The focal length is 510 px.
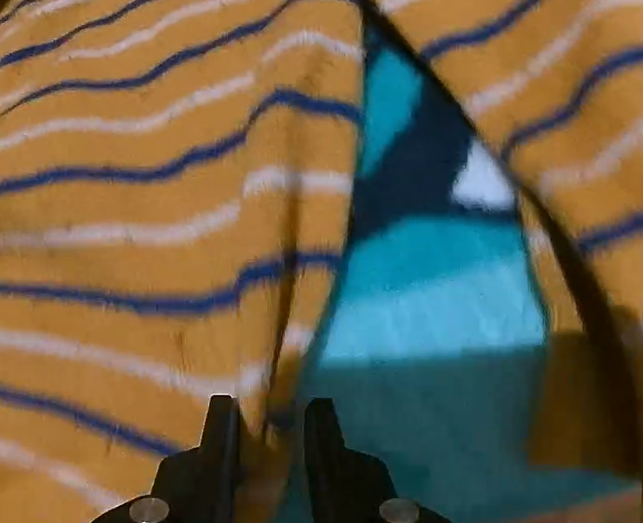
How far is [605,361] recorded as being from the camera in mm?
111

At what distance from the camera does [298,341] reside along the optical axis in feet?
0.42

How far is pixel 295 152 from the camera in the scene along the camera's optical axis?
137 millimetres

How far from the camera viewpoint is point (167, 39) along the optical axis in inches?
6.74

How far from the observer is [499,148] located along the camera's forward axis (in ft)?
0.45

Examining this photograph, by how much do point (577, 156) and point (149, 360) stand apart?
0.432 feet

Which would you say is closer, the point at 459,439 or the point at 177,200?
the point at 459,439

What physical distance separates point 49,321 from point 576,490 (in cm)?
16.7

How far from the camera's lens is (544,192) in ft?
0.41

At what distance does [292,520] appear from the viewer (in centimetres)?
12.8

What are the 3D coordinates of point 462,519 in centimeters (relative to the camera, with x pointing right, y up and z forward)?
(3.8, -6.6, 11.7)

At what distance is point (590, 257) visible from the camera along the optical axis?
108mm

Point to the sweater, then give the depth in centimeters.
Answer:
(76, 172), 16.1 centimeters

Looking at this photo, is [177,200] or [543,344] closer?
[543,344]

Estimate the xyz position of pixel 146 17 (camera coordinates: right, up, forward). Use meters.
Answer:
(-0.066, 0.097, 0.176)

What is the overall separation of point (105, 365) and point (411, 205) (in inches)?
4.03

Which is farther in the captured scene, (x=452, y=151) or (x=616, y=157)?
(x=452, y=151)

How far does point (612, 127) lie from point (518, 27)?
0.04 metres
